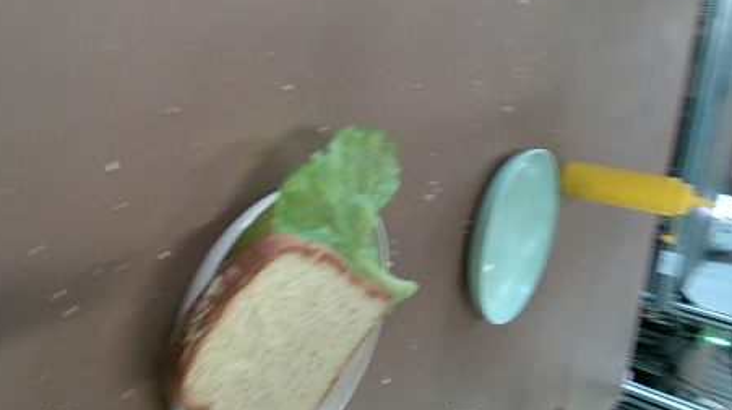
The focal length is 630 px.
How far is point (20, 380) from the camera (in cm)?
28.9
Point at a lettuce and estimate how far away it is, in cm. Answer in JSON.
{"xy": [330, 201], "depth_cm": 35.7}
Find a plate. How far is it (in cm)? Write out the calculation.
Location: (512, 239)
Opposite edges: (487, 319), (540, 149)
Span in the image = sqrt((540 - 487)^2 + (319 - 149)^2) = 178 px
Real span ≈ 19.7 cm
Distance = focal length * real span / span in the image = 630 * 19.7 / 178 = 69.7 cm
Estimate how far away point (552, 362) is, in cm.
101.5
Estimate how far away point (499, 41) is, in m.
0.606
